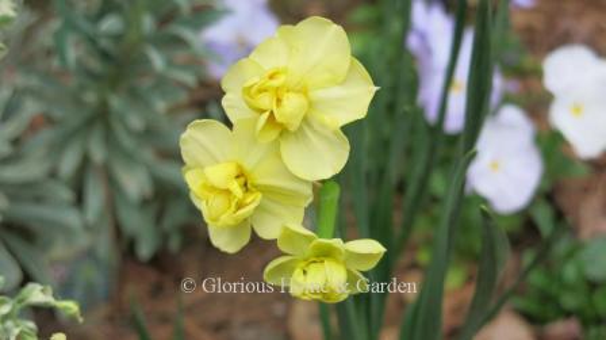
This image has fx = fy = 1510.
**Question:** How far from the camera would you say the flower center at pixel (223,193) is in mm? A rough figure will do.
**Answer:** Around 464 mm.

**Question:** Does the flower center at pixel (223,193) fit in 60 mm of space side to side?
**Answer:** Yes.

